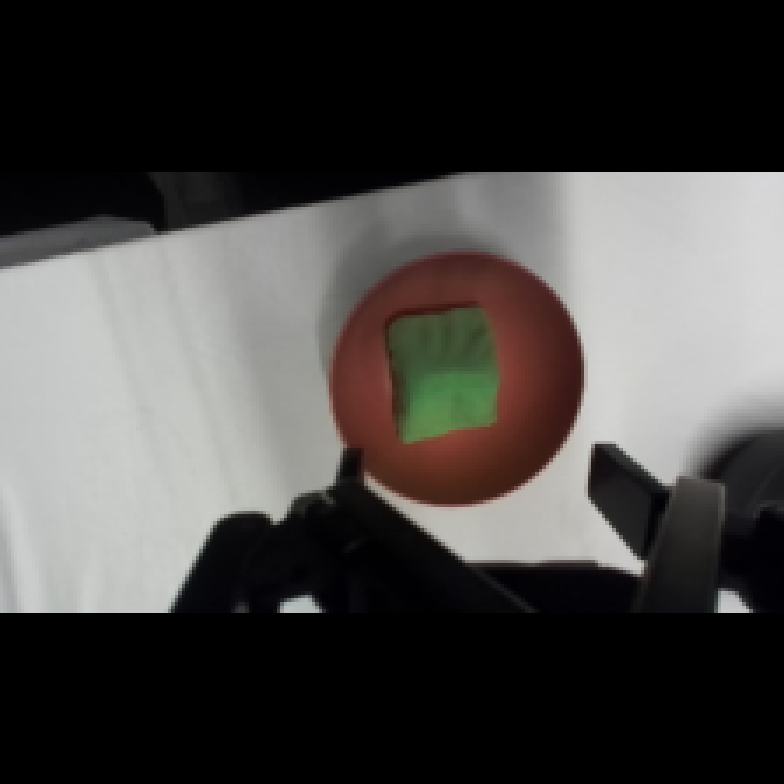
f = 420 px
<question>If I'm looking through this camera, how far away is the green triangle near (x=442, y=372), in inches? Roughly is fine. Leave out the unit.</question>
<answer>12</answer>
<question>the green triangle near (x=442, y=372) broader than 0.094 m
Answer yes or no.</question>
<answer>no</answer>
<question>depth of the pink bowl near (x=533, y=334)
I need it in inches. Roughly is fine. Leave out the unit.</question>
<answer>12</answer>
